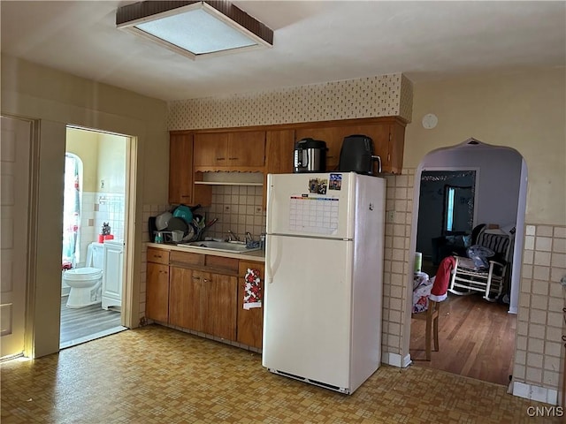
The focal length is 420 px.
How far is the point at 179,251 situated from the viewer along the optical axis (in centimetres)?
404

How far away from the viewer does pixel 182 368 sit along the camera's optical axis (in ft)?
10.8

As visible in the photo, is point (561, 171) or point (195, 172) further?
point (195, 172)

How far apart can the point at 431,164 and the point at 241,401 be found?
6.32 m

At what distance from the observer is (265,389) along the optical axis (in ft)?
9.84

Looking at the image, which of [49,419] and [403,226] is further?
[403,226]

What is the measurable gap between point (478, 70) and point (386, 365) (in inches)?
94.2

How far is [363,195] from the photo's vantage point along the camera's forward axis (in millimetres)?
2975

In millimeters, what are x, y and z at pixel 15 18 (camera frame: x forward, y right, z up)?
(2379, -1521, 1104)

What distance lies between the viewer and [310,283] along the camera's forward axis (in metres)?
3.00

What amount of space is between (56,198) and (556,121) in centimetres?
383

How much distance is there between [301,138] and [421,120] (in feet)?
3.26

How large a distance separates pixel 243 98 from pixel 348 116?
3.57 feet

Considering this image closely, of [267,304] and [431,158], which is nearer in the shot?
[267,304]

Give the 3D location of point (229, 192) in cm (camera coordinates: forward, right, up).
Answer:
(449, -57, 21)

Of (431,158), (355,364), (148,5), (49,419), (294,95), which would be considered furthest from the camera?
(431,158)

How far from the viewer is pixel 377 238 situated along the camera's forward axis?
10.7ft

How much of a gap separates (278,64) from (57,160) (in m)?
1.97

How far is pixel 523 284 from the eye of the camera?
2965 millimetres

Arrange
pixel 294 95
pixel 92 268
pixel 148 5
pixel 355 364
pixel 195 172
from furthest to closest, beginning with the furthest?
pixel 92 268
pixel 195 172
pixel 294 95
pixel 355 364
pixel 148 5

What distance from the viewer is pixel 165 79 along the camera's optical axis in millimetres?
3502

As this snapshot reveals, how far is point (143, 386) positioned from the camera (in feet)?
9.71

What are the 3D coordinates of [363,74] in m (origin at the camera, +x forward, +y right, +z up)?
(3.21, 0.61, 1.05)
